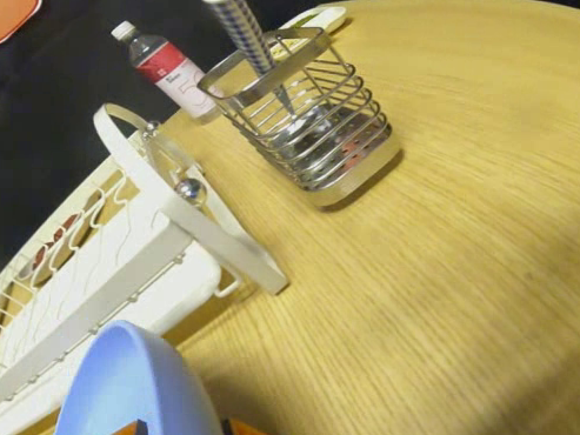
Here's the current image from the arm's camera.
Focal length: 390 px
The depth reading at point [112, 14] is fifty-six centimetres.
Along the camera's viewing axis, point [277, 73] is eighteen centimetres out.
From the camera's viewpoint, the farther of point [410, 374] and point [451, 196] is point [451, 196].
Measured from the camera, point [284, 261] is twenty-four centimetres away.
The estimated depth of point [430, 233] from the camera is nineteen centimetres.
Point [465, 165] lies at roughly twenty-one centimetres from the camera.
